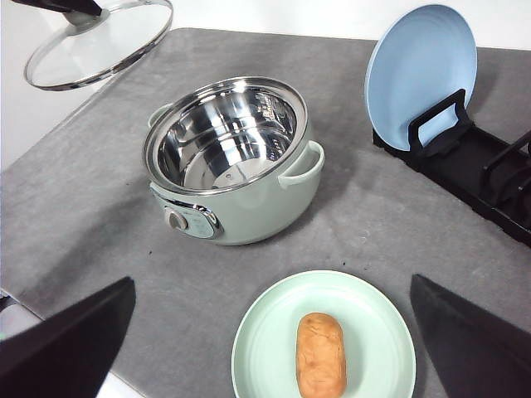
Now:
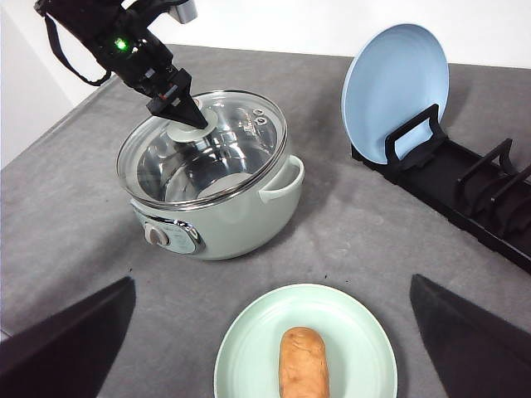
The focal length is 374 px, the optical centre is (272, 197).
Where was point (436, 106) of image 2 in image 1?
[462, 91]
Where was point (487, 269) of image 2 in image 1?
[511, 259]
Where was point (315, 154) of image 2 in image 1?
[335, 140]
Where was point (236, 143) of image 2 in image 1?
[255, 128]
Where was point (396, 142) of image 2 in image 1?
[420, 128]
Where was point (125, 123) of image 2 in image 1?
[145, 107]
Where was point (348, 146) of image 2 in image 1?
[370, 132]
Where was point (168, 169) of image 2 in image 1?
[187, 154]
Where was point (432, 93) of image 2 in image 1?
[459, 78]
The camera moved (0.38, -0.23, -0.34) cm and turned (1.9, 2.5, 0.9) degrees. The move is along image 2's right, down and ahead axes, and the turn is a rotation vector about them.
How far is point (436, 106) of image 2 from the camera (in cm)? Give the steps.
Match in image 1: (462, 91)
Lens distortion: small
Corrected for the turn = (462, 91) rotated by (-1.9, -2.5, -0.9) degrees = (439, 104)
Shift in x = 439 - 436 = 3 px, too small to triangulate
Depth by eye ≈ 57.1 cm
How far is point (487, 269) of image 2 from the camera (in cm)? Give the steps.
Match in image 1: (511, 259)
Lens distortion: small
Corrected for the turn = (511, 259) rotated by (-1.9, -2.5, -0.9) degrees = (491, 266)
Shift in x = 491 - 487 = 4 px, too small to triangulate
Depth by eye ≈ 46.7 cm
